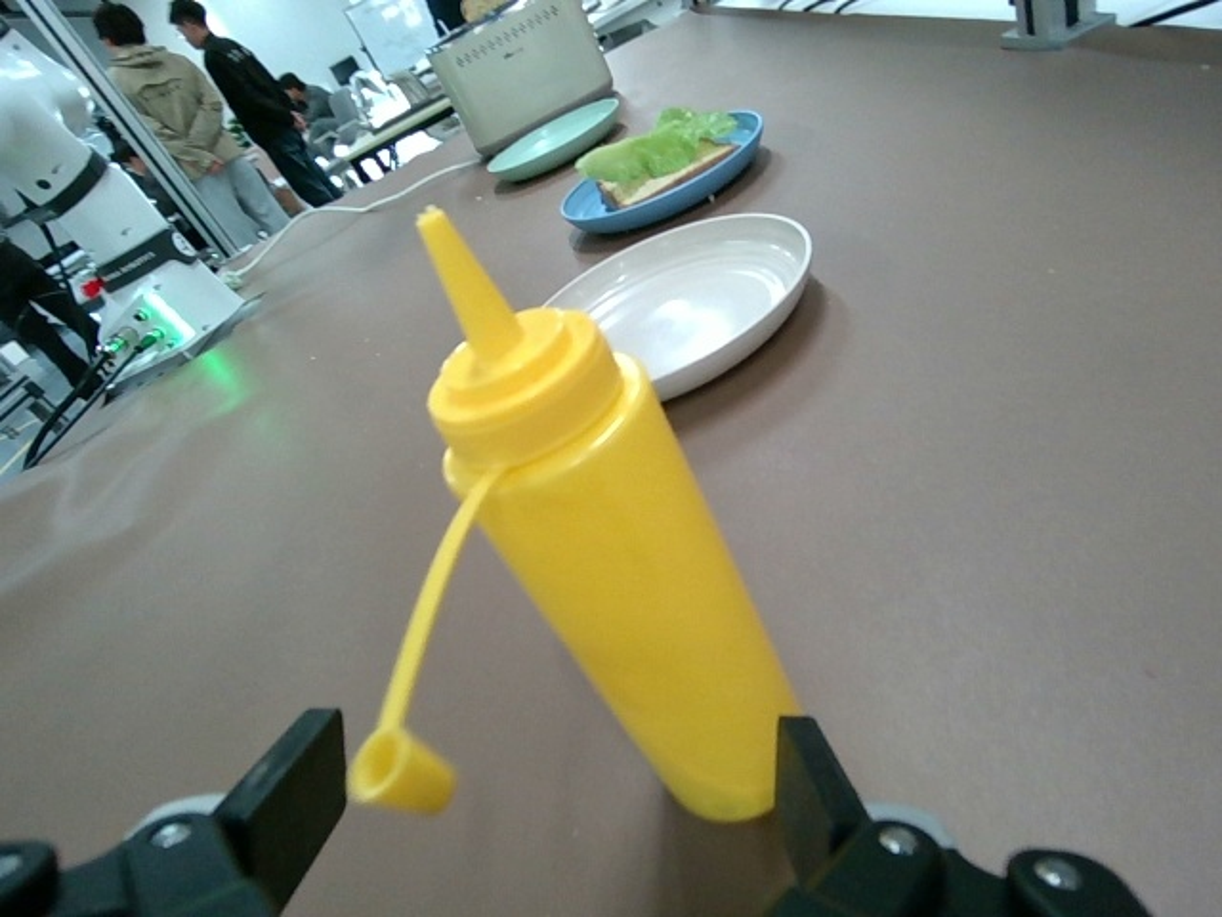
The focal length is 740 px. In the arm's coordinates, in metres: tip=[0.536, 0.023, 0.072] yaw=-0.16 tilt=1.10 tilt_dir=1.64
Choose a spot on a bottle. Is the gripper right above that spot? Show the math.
Bottle: pixel (611, 572)
Going straight down, the gripper lands at: (691, 873)
Gap right in the image ~ 0.026 m, after correcting for the viewing angle (in raw pixels, the point is left of the landing spot)
Gap up in the image ~ 0.010 m
Image right, in the arm's axes = (cos(yaw), sin(yaw)) = (cos(-0.16), sin(-0.16)) = (0.987, -0.159)
Image up, in the arm's axes = (-sin(yaw), cos(yaw)) = (0.159, 0.987)
Move = gap right * image right + gap up * image up = 0.026 * (0.987, -0.159) + 0.010 * (0.159, 0.987) = (0.027, 0.006) m
New position = tip + move = (0.536, 0.023) + (0.027, 0.006) = (0.563, 0.029) m
Length of the move = sqrt(0.027**2 + 0.006**2) = 0.028 m
Lined up (within 0.02 m)? 0.028 >= 0.02, so no
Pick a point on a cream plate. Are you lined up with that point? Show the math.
Cream plate: pixel (678, 302)
Going straight down, the gripper lands at: (691, 873)
Gap right in the image ~ 0.030 m
Gap up in the image ~ 0.346 m
Image right, in the arm's axes = (cos(yaw), sin(yaw)) = (cos(-0.16), sin(-0.16)) = (0.987, -0.159)
Image up, in the arm's axes = (-sin(yaw), cos(yaw)) = (0.159, 0.987)
Move = gap right * image right + gap up * image up = 0.030 * (0.987, -0.159) + 0.346 * (0.159, 0.987) = (0.085, 0.337) m
New position = tip + move = (0.536, 0.023) + (0.085, 0.337) = (0.621, 0.360) m
Length of the move = sqrt(0.085**2 + 0.337**2) = 0.348 m
Lined up (within 0.02 m)? 0.348 >= 0.02, so no
